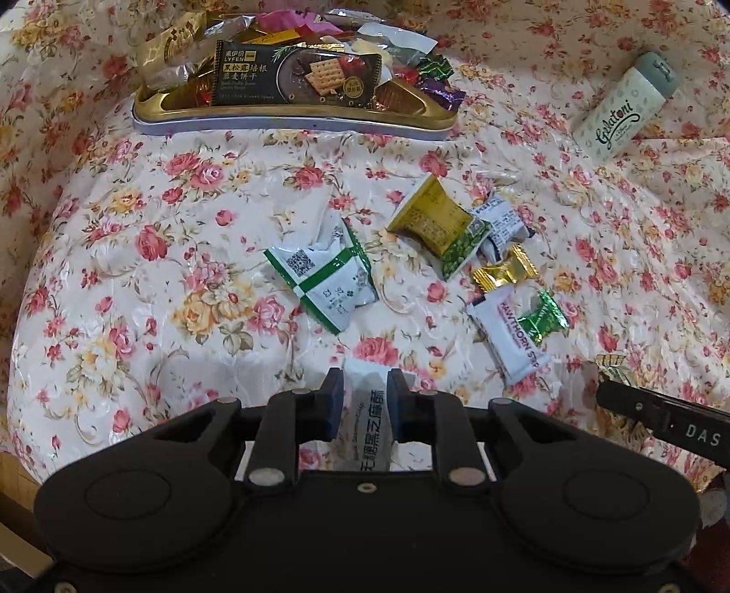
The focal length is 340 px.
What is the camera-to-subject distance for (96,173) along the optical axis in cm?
21.7

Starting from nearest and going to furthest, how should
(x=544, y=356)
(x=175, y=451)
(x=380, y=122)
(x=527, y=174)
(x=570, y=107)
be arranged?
(x=175, y=451), (x=544, y=356), (x=380, y=122), (x=527, y=174), (x=570, y=107)

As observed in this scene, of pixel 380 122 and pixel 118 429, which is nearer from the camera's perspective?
pixel 118 429

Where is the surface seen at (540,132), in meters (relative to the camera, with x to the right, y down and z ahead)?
(0.214, -0.205, 0.347)

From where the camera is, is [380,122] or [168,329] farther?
[380,122]

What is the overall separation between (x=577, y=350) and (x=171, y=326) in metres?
0.303

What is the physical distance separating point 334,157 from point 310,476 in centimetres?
25.1

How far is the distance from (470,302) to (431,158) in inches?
5.18

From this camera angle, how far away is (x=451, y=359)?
0.220m

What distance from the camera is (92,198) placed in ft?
0.683

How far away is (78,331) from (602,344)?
41.6 cm

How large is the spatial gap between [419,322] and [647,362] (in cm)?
25.2

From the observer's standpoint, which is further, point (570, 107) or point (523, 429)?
point (570, 107)

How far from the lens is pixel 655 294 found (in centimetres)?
28.6

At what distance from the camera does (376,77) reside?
252 millimetres

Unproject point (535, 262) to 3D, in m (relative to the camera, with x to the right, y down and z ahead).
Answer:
(0.143, -0.029, 0.265)

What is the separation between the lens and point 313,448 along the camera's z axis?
0.184 meters

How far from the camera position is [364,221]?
0.246 meters

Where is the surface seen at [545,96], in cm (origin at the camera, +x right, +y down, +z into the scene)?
(25.3, -28.6, 37.5)

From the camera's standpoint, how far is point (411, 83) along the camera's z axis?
10.53 inches

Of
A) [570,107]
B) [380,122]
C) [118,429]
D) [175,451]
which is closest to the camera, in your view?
[175,451]

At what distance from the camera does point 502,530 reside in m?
0.044

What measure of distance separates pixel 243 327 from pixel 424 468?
14.1 cm
